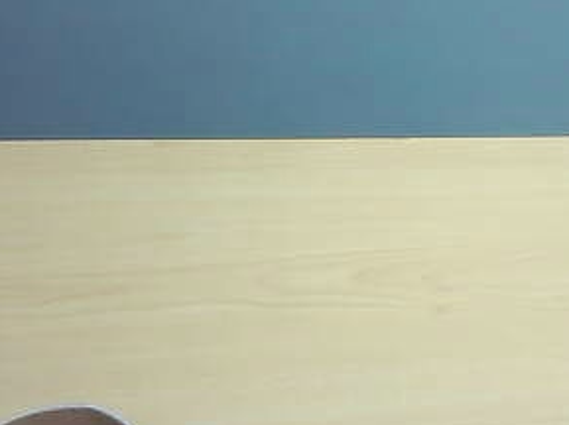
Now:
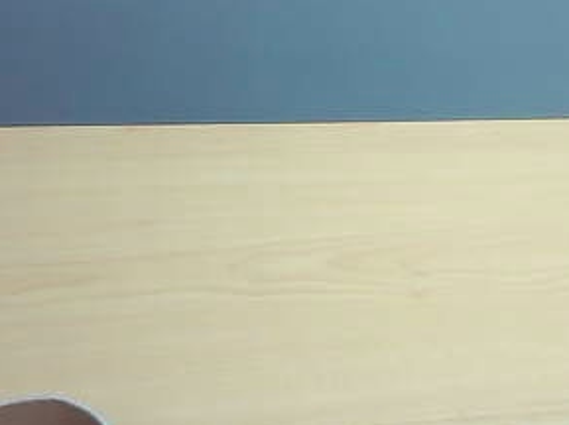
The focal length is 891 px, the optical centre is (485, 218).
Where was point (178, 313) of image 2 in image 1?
[205, 325]
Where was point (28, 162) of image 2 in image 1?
[60, 174]
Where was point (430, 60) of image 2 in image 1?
[451, 76]
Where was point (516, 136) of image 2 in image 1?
[539, 153]
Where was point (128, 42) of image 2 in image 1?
[156, 57]
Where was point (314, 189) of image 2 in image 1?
[338, 204]
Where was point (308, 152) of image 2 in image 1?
[333, 167]
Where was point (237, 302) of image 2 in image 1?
[262, 314]
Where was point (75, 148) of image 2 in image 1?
[106, 161]
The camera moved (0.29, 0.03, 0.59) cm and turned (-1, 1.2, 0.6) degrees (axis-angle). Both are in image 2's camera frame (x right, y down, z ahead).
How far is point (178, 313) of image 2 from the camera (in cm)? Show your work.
In image 1: (205, 325)
Lens distortion: small
Corrected for the turn = (205, 325) rotated by (1, -1.2, -0.6) degrees = (186, 313)
Parallax in x = 186 - 178 = 8 px, too small to triangulate
Depth by eye ≈ 55.8 cm
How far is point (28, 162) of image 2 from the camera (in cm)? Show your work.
In image 1: (60, 174)
Lens distortion: small
Corrected for the turn = (60, 174) rotated by (1, -1.2, -0.6) degrees = (36, 162)
Parallax in x = 36 - 28 = 8 px, too small to triangulate
Depth by eye ≈ 65.7 cm
